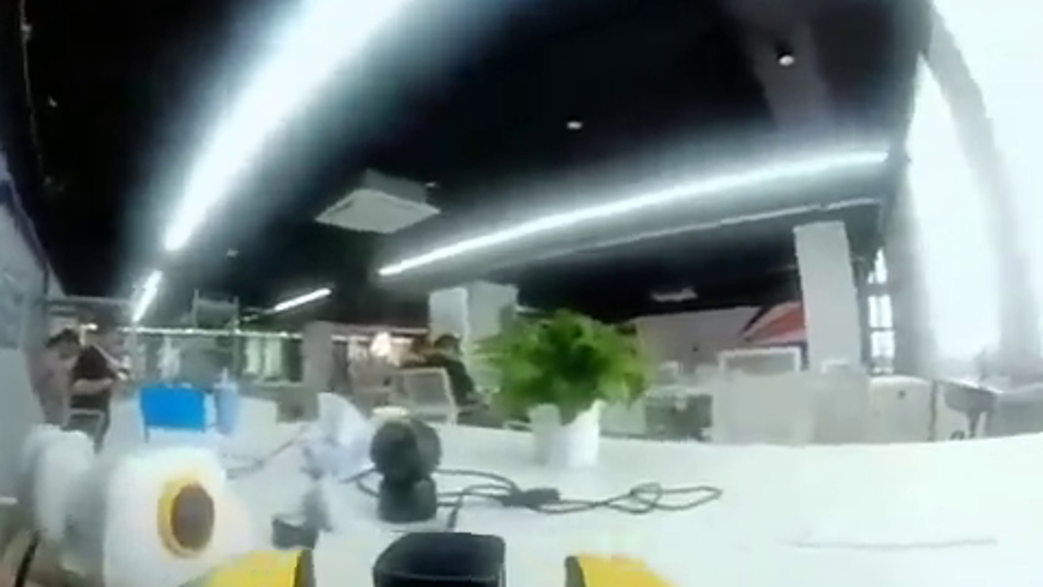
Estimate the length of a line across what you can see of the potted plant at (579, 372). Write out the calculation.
True span ≈ 27.4 cm
Edge pixels: (521, 416), (631, 334)
Span in pixels = √((631 − 521)² + (416 − 334)²) = 137 px
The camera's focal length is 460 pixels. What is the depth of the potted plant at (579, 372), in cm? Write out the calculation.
Distance = focal length × true span / span in pixels = 460 × 27.4 / 137 = 92.0 cm
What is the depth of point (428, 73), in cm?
234.0
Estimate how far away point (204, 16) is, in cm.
161.4
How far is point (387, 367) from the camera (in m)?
5.110
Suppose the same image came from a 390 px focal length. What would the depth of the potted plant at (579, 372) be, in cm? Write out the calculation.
Distance = focal length × true span / span in pixels = 390 × 27.4 / 137 = 78.0 cm
